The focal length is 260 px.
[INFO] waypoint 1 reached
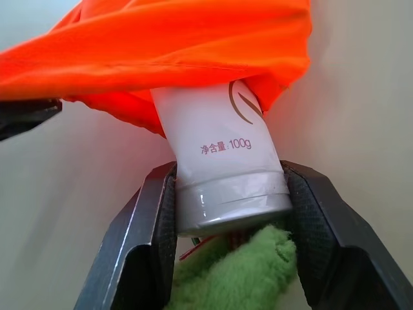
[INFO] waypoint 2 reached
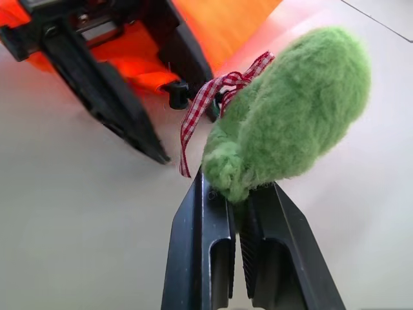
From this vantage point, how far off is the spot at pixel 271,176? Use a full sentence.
The spot at pixel 271,176 appears at a camera distance of 2.4 in.

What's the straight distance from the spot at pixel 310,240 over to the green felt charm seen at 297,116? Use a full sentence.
distance from the spot at pixel 310,240 to the green felt charm seen at 297,116 is roughly 1.2 in

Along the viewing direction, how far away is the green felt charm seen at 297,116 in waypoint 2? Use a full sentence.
From the lens, the green felt charm seen at 297,116 in waypoint 2 is about 2.2 in away.

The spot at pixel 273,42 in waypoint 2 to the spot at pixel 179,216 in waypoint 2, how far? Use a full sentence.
A straight line from the spot at pixel 273,42 in waypoint 2 to the spot at pixel 179,216 in waypoint 2 would be 7.0 in long.

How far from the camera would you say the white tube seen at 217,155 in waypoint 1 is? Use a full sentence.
The range from the camera to the white tube seen at 217,155 in waypoint 1 is 3.2 in.

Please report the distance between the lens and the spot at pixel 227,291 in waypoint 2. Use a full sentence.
Relative to the camera, the spot at pixel 227,291 in waypoint 2 sits at a depth of 2.6 in.

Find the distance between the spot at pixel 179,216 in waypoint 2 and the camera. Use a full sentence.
The distance between the lens and the spot at pixel 179,216 in waypoint 2 is 2.6 in.

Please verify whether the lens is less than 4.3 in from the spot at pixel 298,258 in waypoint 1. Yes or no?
yes

